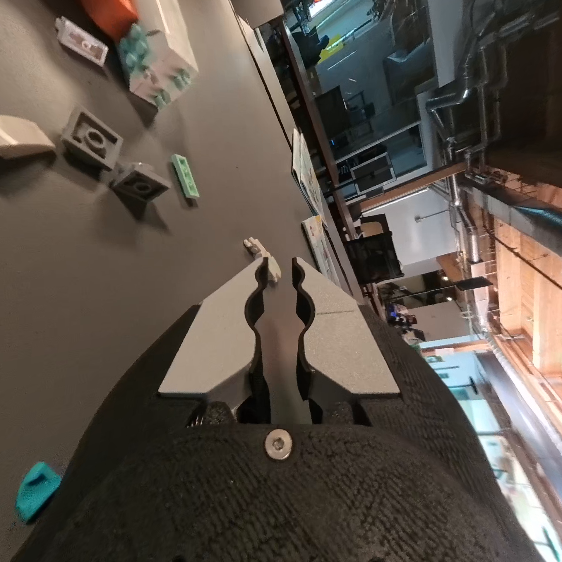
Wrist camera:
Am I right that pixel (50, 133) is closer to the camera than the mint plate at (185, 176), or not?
yes
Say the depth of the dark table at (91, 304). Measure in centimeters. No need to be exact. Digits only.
8
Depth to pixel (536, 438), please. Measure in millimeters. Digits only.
4494
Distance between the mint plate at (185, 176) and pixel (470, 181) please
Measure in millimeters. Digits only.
5650
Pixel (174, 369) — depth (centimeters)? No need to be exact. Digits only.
7
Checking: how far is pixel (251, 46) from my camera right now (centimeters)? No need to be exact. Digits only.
38
